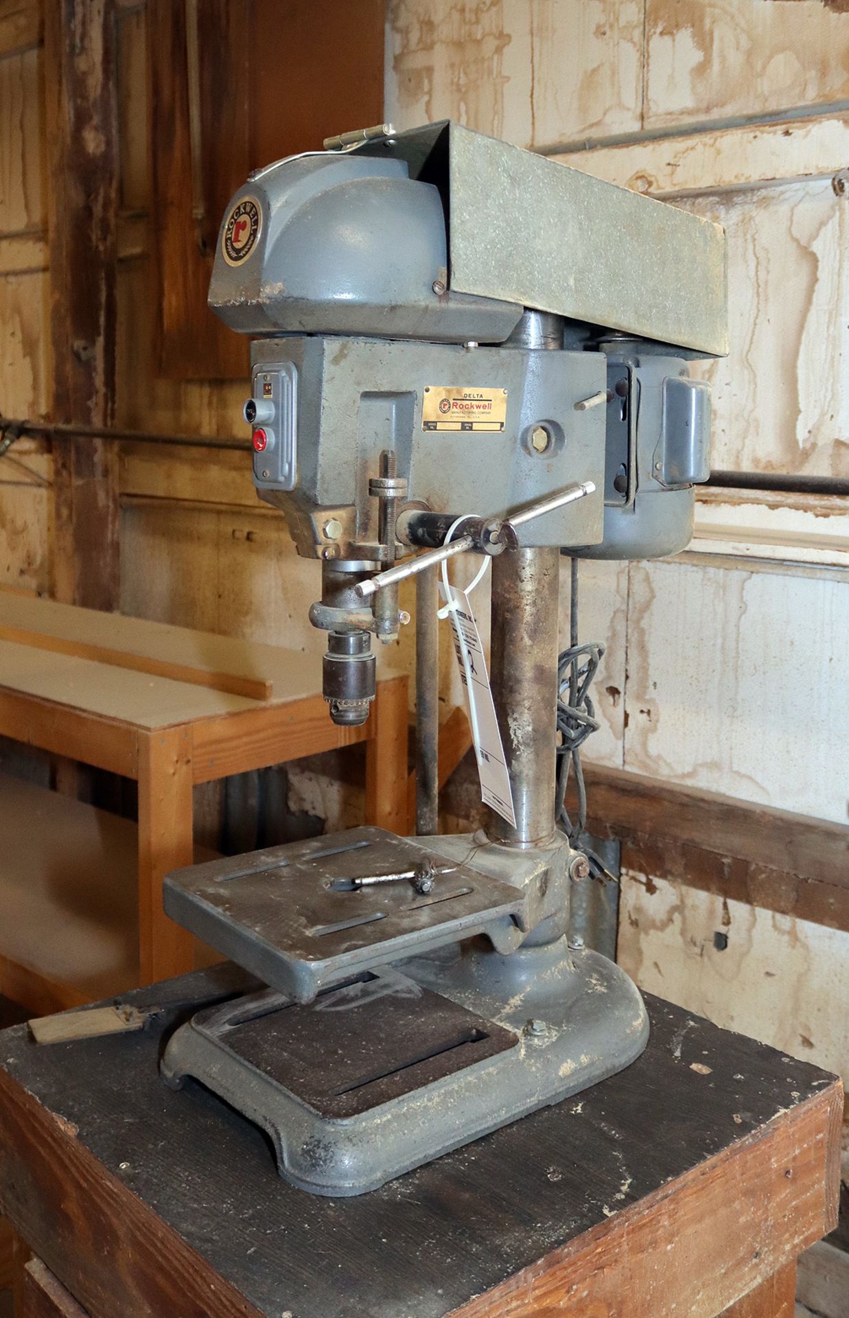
- Compare the depth of the electrical cord at pixel (574, 720) and the point at (791, 69); which is closer to the camera?
= electrical cord at pixel (574, 720)
- how far the metal pipe at pixel (526, 688) from the electrical cord at pixel (574, 720)
Use cm. Digits only.
= 17
- What's the depth to the metal pipe at pixel (526, 688), in cm? Digits only.
= 170
- What depth does the camera see the drill press at pixel (384, 478) at, in cm? Digits only.
= 154
- How much distance separates the camera from the metal belt cover lid at pixel (572, 240), in cm? Digits only.
= 159
- What is the direct line distance between the metal belt cover lid at pixel (572, 240) and the drill press at pixel (384, 478), in cm? Digits only.
= 27
